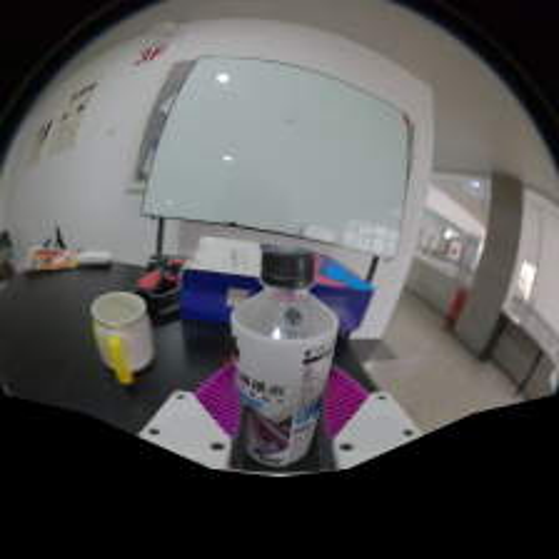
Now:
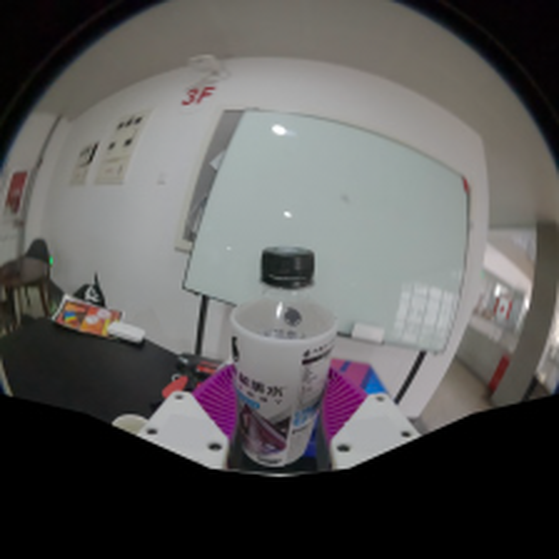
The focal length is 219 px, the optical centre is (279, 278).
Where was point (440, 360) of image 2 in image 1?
[392, 278]
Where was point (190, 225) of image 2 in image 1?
[141, 165]
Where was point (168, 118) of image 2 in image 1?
[121, 78]
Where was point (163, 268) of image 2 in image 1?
[115, 213]
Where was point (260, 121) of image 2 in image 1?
[212, 67]
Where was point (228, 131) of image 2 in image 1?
[178, 79]
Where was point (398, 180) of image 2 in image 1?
[339, 108]
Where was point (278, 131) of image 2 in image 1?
[229, 71]
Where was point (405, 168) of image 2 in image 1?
[347, 100]
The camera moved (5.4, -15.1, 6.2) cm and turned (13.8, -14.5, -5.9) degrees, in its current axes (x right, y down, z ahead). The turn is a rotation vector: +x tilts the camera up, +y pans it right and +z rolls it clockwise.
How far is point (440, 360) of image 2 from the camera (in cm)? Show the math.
Match in image 1: (392, 278)
Lens distortion: too large to triangulate
Depth: about 121.4 cm
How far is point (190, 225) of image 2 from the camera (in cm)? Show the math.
Match in image 1: (141, 165)
Lens distortion: too large to triangulate
Depth: about 125.6 cm
